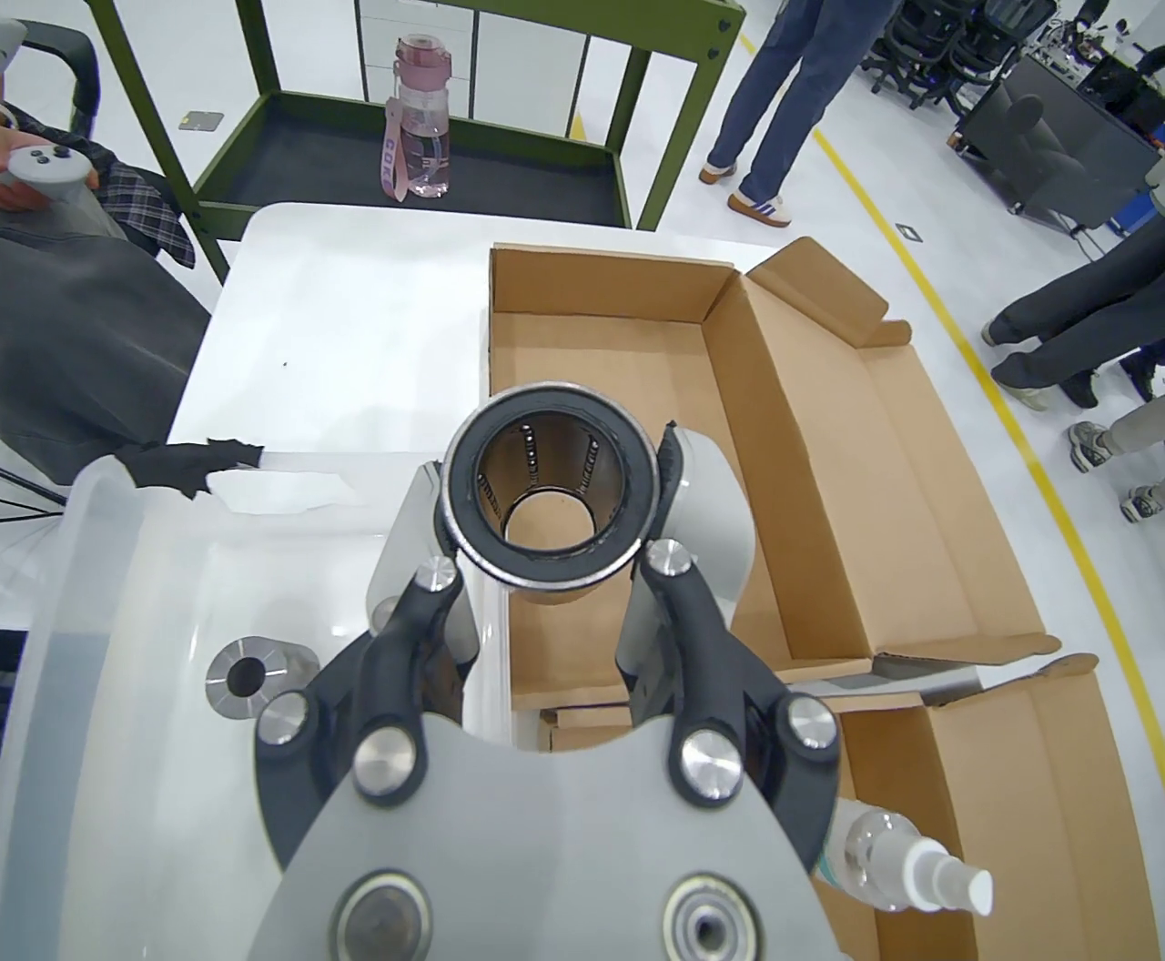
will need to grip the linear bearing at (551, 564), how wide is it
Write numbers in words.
two inches
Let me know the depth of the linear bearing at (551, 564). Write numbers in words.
four inches
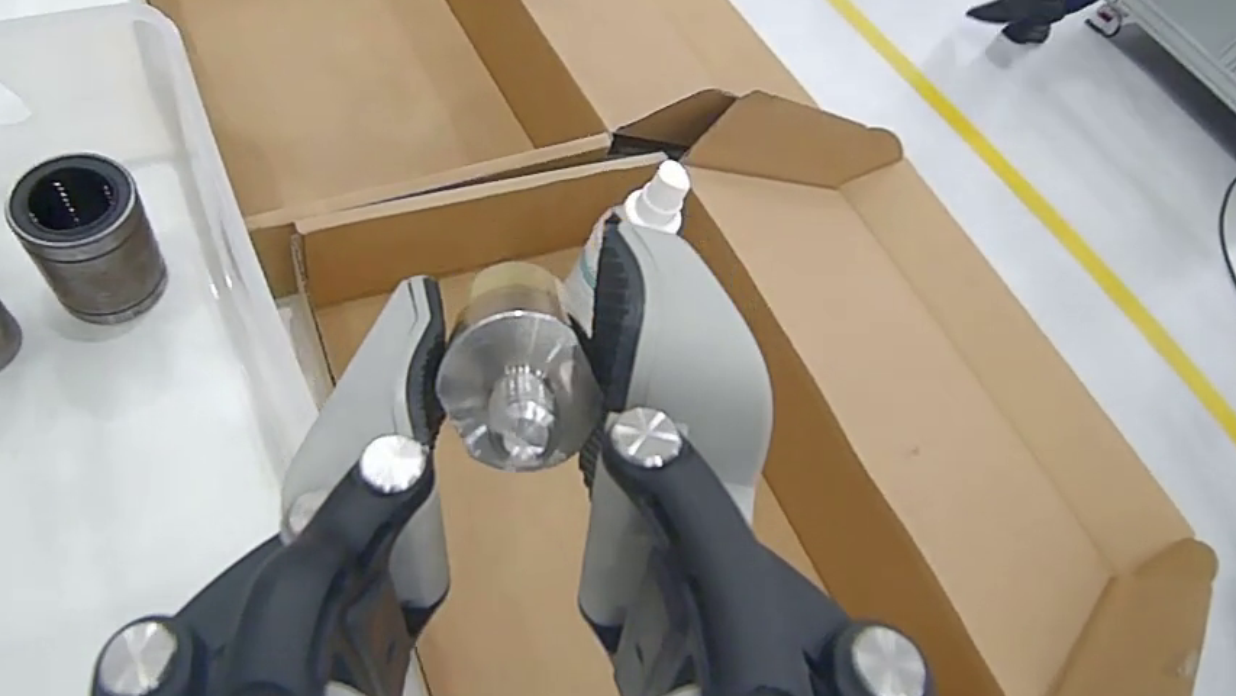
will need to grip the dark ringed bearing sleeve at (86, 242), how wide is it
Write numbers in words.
two inches
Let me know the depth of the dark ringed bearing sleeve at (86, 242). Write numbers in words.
eleven inches
